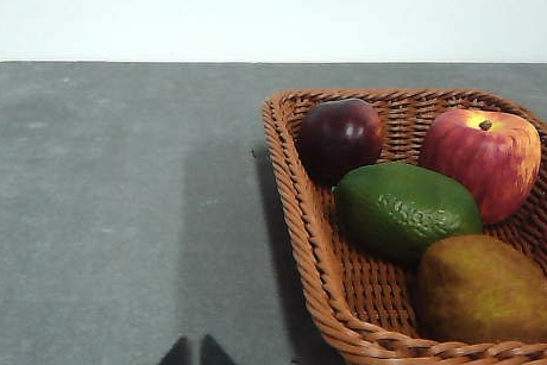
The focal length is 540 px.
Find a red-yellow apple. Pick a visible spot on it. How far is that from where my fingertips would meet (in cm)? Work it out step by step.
Where the fingertips would meet: pixel (201, 352), depth ~ 12.3 cm
Red-yellow apple: pixel (482, 158), depth ~ 32.5 cm
Forward = object depth - fingertip depth = 32.5 - 12.3 = 20.2 cm
Right of the fingertips ~ 17.0 cm
Down from the fingertips ~ -6.8 cm
Distance = sqrt(forward**2 + right**2 + down**2) = sqrt(20.2**2 + 17.0**2 + (-6.8)**2) = 27.3 cm
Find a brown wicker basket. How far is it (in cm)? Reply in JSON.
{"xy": [331, 282], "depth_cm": 22.9}
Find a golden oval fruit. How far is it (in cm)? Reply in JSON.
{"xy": [488, 289], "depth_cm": 23.9}
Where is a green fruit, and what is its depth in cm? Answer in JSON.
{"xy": [404, 208], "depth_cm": 30.0}
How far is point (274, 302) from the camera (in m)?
0.312
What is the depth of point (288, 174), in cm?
31.8
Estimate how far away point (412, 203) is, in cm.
30.0
